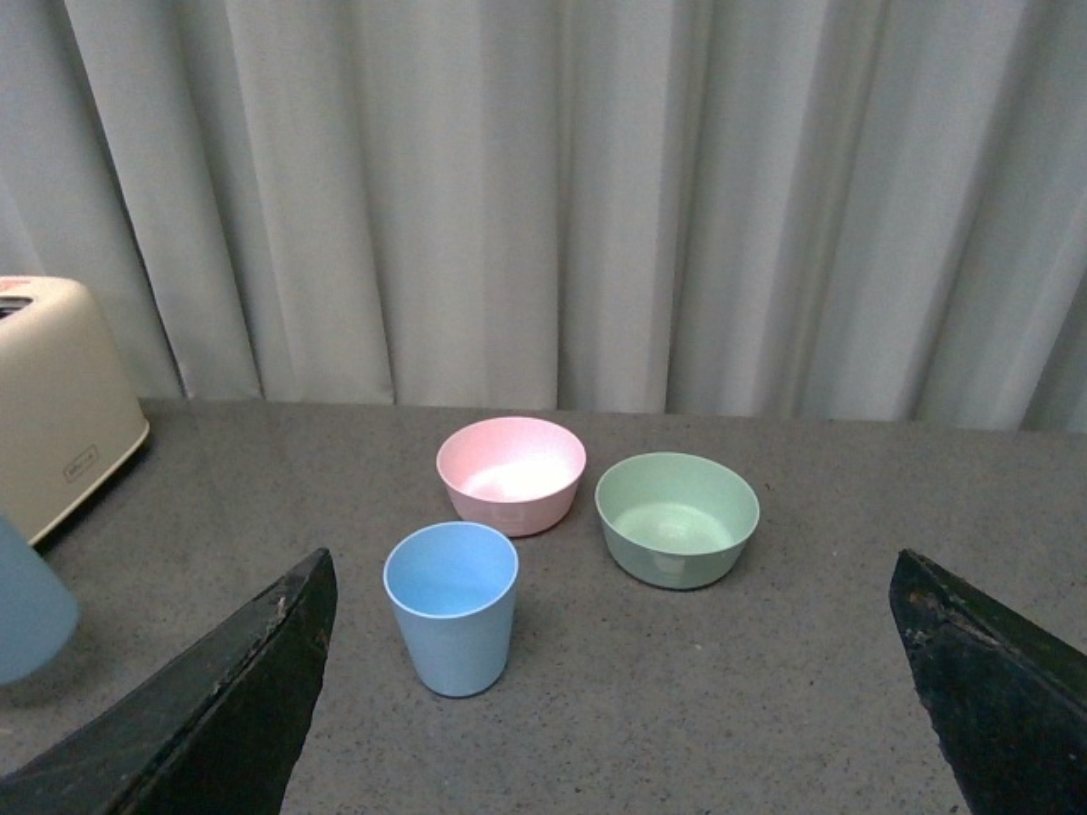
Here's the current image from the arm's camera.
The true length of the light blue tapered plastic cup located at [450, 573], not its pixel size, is 10.0 cm.
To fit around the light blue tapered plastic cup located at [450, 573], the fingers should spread 6.5 cm.
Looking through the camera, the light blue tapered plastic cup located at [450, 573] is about 42.8 cm away.
